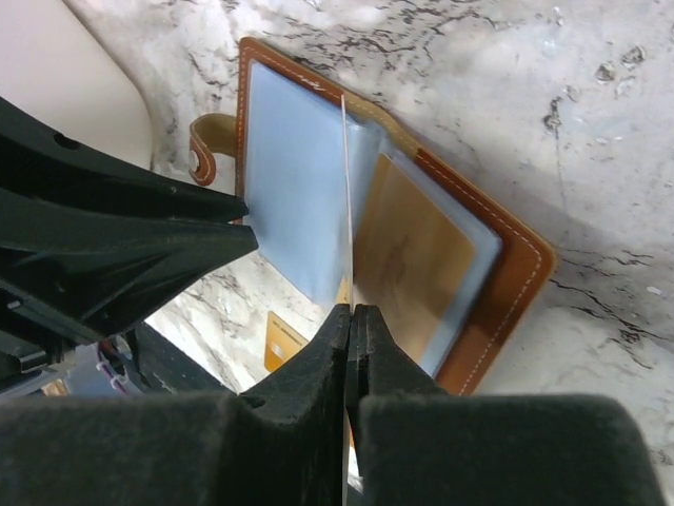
Input: Order pixel x=411, y=209 and pixel x=67, y=318 by distance to the camera: which is closest?
Output: Pixel x=411, y=209.
Input: How far back from the lens is the card at pixel x=405, y=253? It may not be in the frame, in which case answer 'null'.
Output: 16.4 centimetres.
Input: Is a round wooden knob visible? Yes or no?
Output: No.
